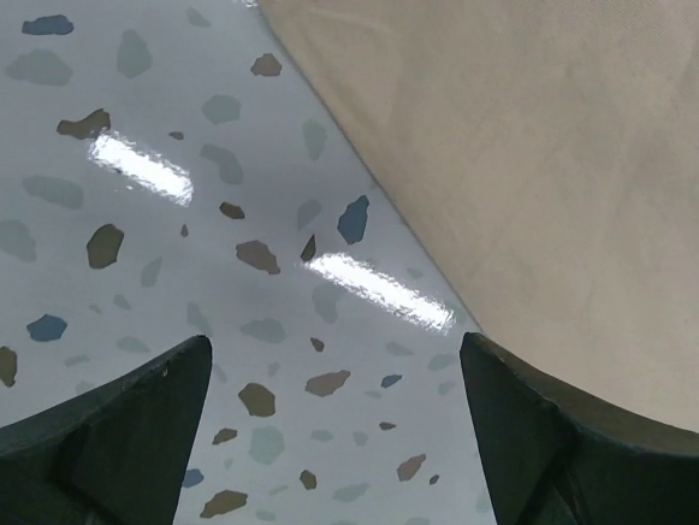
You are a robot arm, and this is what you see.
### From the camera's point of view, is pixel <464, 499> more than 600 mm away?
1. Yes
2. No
2

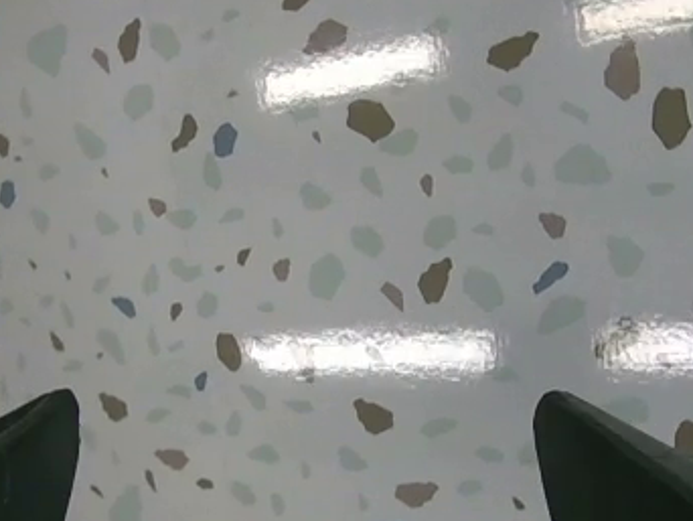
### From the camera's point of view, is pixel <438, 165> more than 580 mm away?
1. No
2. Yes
1

